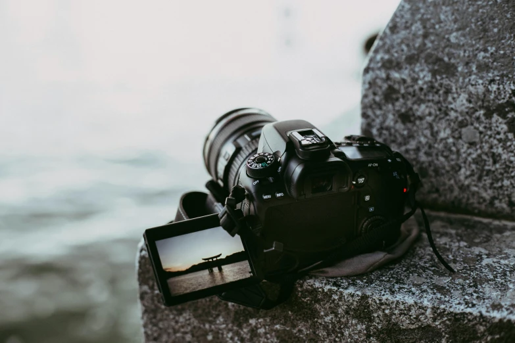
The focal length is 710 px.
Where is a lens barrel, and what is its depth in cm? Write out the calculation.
Location: (233, 143)
Endpoints: (213, 179), (253, 108)
Apparent size = √((253 − 213)² + (179 − 108)²) = 81 px
Real size ≈ 7.3 cm
Depth = focal length × real size ÷ apparent size = 710 × 7.3 ÷ 81 = 64.0 cm
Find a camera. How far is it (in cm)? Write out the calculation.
Location: (278, 210)
Endpoints: (149, 255), (407, 163)
Apparent size = √((407 − 149)² + (255 − 163)²) = 274 px
Real size ≈ 20.5 cm
Depth = focal length × real size ÷ apparent size = 710 × 20.5 ÷ 274 = 53.1 cm
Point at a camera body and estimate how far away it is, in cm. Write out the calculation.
Location: (317, 192)
Endpoints: (243, 212), (405, 170)
Apparent size = √((405 − 243)² + (212 − 170)²) = 167 px
Real size ≈ 12.6 cm
Depth = focal length × real size ÷ apparent size = 710 × 12.6 ÷ 167 = 53.6 cm
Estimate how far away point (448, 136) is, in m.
0.628
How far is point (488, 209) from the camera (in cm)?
62.9
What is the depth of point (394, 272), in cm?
55.6
